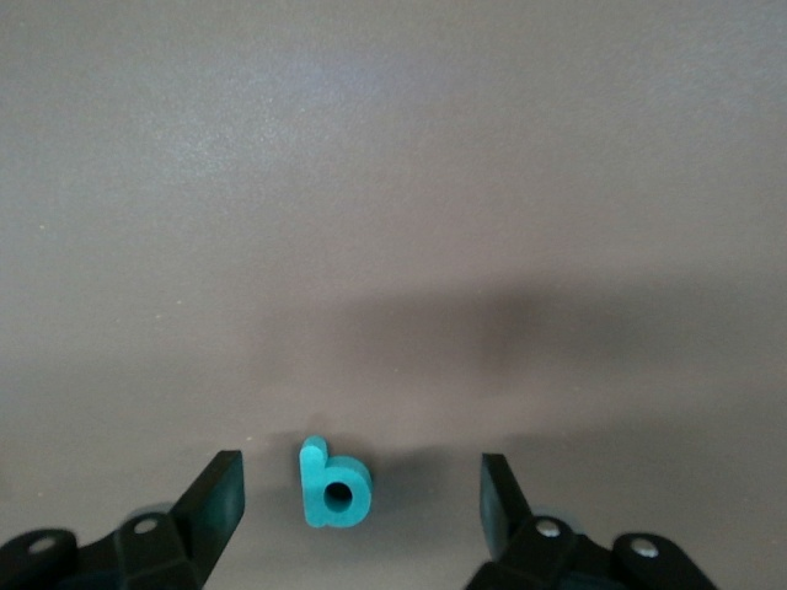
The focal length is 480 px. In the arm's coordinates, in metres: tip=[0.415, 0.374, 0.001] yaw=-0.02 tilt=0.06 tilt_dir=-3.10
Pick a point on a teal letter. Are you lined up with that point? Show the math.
Teal letter: at (337, 482)
Spot straight below the gripper: (368, 457)
Error right in the image ≈ -0.012 m
Error up in the image ≈ -0.010 m
Image right, in the arm's axes = (cos(yaw), sin(yaw)) = (cos(-0.02), sin(-0.02)) = (1.000, -0.020)
Image up, in the arm's axes = (-sin(yaw), cos(yaw)) = (0.020, 1.000)
Move = error right × image right + error up × image up = -0.012 × (1.000, -0.020) + (-0.010) × (0.020, 1.000) = (-0.012, -0.010) m
Target = tip + move = (0.415, 0.374) + (-0.012, -0.010) = (0.403, 0.364) m
Distance to move = √((-0.012)² + (-0.010)²) = 0.016 m
Lined up (within 0.02 m)? 0.016 < 0.02, so yes
